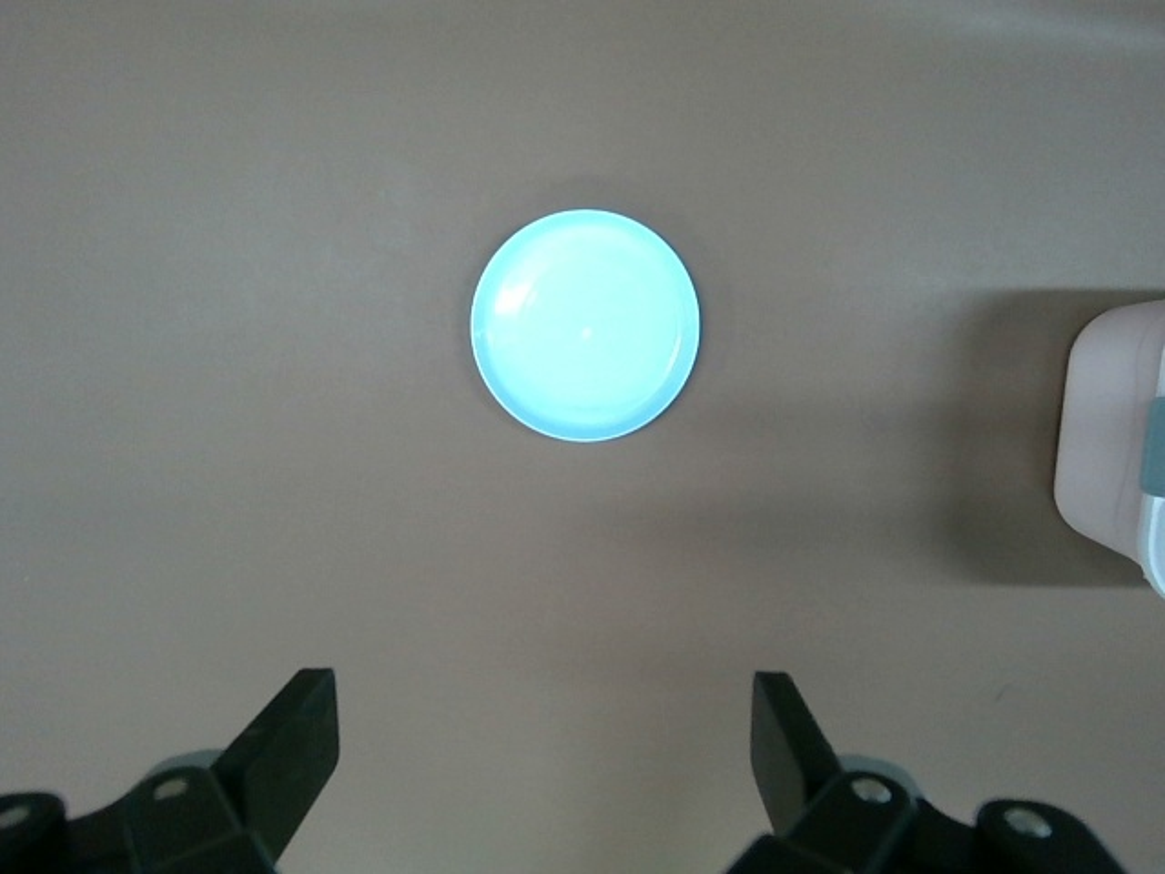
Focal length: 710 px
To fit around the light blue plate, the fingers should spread 7.2 inches.
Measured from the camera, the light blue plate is 22.9 inches away.
